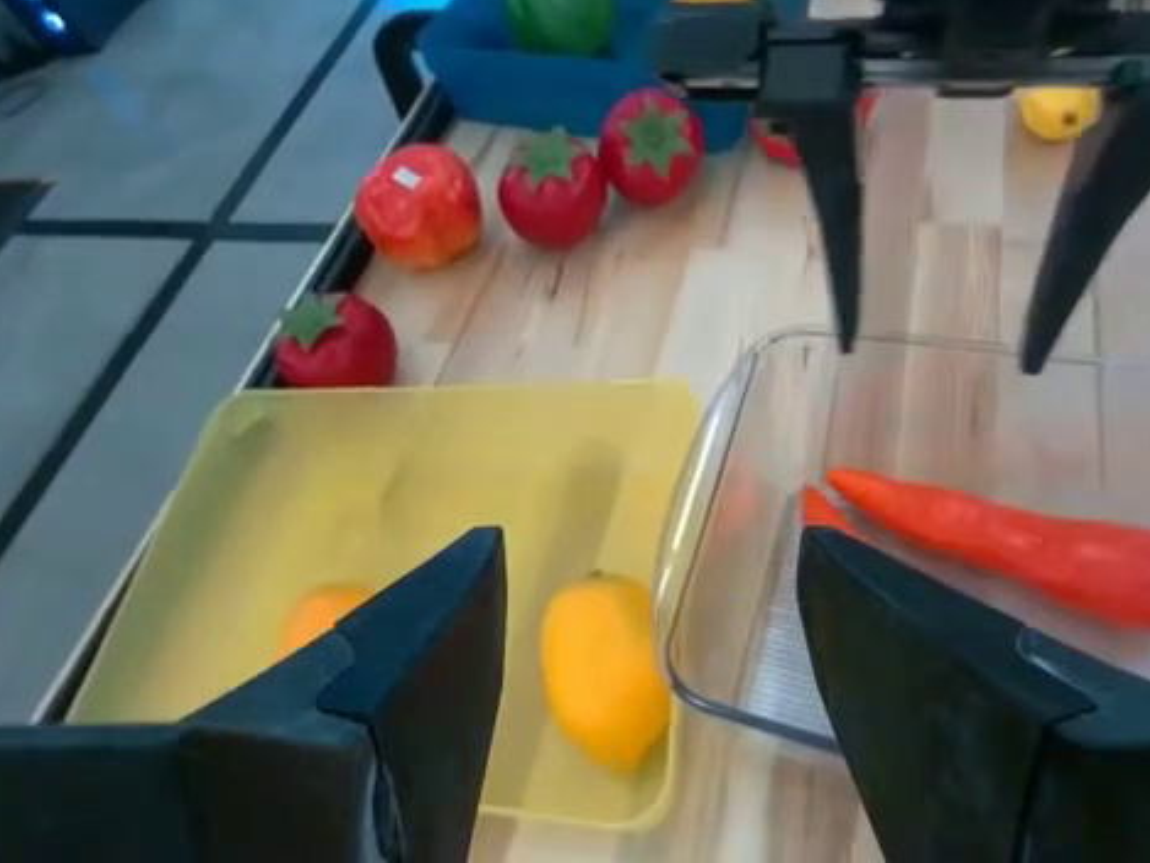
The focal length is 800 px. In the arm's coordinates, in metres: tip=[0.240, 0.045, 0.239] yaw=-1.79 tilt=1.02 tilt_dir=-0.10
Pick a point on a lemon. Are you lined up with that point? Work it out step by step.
Lemon: pixel (604, 668)
Going straight down, the gripper lands: below the picture
Error right in the picture ≈ -0.041 m
Error up in the picture ≈ 0.064 m
Picture right, in the arm's axes = (cos(yaw), sin(yaw)) = (cos(-1.79), sin(-1.79)) = (-0.217, -0.976)
Picture up, in the arm's axes = (-sin(yaw), cos(yaw)) = (0.976, -0.217)
Move = error right × picture right + error up × picture up = -0.041 × (-0.217, -0.976) + 0.064 × (0.976, -0.217) = (0.071, 0.026) m
Goal = tip + move = (0.240, 0.045) + (0.071, 0.026) = (0.311, 0.071) m
Length of the move = √(0.071² + 0.026²) = 0.076 m
Lined up (within 0.02 m)? 0.076 ≥ 0.02, so no
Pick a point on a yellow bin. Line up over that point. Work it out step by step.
Yellow bin: pixel (425, 471)
Going straight down, the gripper lands: below the picture
Error right in the picture ≈ -0.146 m
Error up in the picture ≈ 0.199 m
Picture right, in the arm's axes = (cos(yaw), sin(yaw)) = (cos(-1.79), sin(-1.79)) = (-0.217, -0.976)
Picture up, in the arm's axes = (-sin(yaw), cos(yaw)) = (0.976, -0.217)
Move = error right × picture right + error up × picture up = -0.146 × (-0.217, -0.976) + 0.199 × (0.976, -0.217) = (0.226, 0.099) m
Goal = tip + move = (0.240, 0.045) + (0.226, 0.099) = (0.466, 0.144) m
Length of the move = √(0.226² + 0.099²) = 0.247 m
Lined up before the move (within 0.02 m)? 0.247 ≥ 0.02, so no
